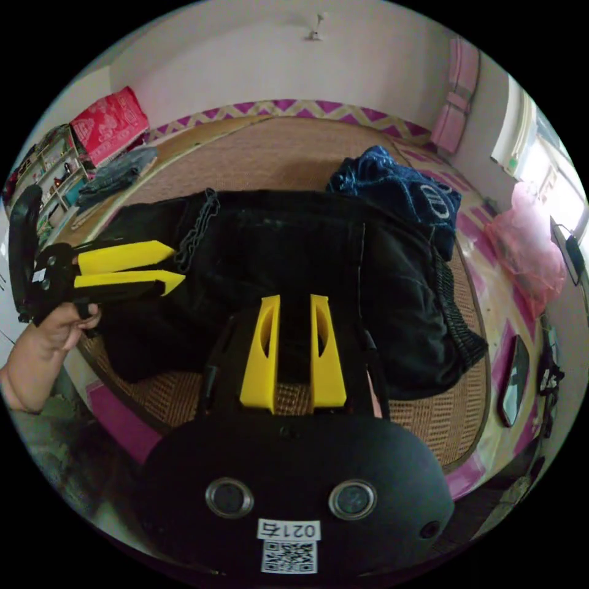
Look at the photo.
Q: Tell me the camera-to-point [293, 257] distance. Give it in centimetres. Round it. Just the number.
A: 24
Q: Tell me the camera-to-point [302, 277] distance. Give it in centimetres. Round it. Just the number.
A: 23
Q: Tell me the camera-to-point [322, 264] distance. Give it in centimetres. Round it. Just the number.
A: 24
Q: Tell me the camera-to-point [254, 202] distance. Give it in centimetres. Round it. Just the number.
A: 33
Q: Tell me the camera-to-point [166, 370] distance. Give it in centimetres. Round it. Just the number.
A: 19
